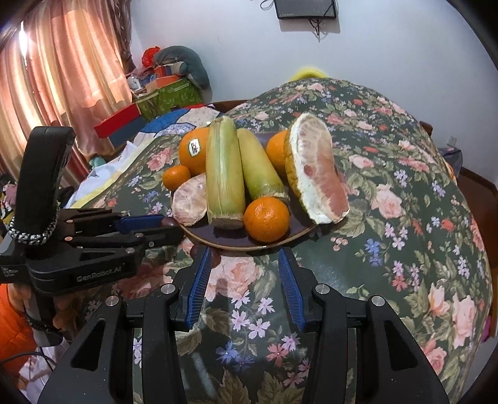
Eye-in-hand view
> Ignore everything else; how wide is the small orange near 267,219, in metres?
approx. 0.037 metres
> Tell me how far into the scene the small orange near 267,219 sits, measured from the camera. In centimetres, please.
approx. 14.2 centimetres
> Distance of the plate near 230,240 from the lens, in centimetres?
approx. 16.8 centimetres
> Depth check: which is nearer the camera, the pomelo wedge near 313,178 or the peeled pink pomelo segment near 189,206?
the pomelo wedge
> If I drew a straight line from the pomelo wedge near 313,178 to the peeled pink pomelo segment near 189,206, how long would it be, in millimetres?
approx. 118 millimetres
